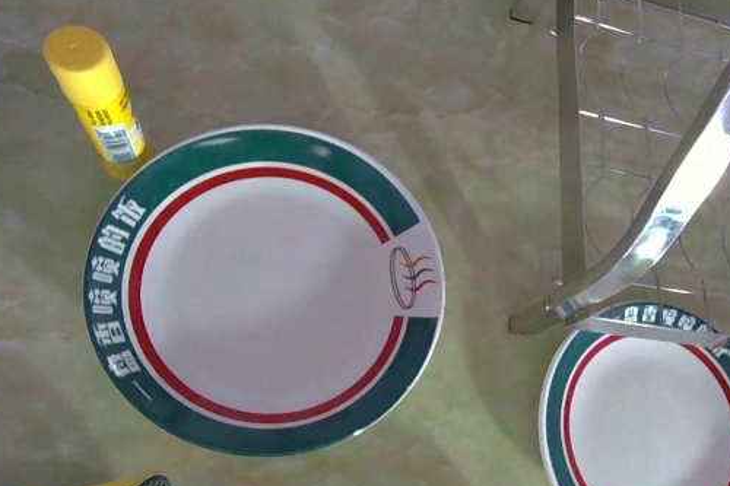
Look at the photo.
(1) Do you know how wide the yellow glue stick at pixel (78, 54) is?
Solution: The yellow glue stick at pixel (78, 54) measures 0.026 m across.
(2) Do you know how wide the plate at pixel (263, 280) is?
Solution: The plate at pixel (263, 280) measures 0.197 m across.
(3) Depth to the yellow glue stick at pixel (78, 54), please.
Solution: The yellow glue stick at pixel (78, 54) lies at roughly 0.253 m from the camera.
